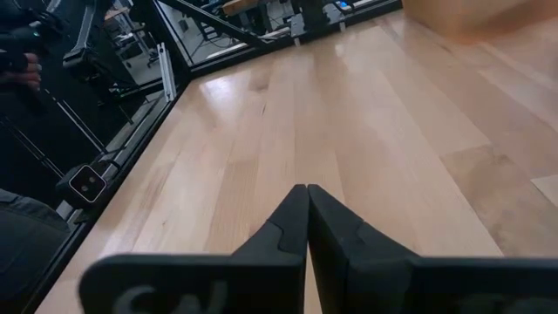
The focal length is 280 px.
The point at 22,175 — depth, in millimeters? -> approximately 2262 mm
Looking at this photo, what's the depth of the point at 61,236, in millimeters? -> approximately 372 mm
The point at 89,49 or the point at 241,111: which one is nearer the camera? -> the point at 241,111
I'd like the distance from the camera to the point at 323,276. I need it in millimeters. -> approximately 78 mm
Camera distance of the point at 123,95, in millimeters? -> approximately 824 mm
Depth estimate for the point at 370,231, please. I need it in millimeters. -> approximately 69 mm
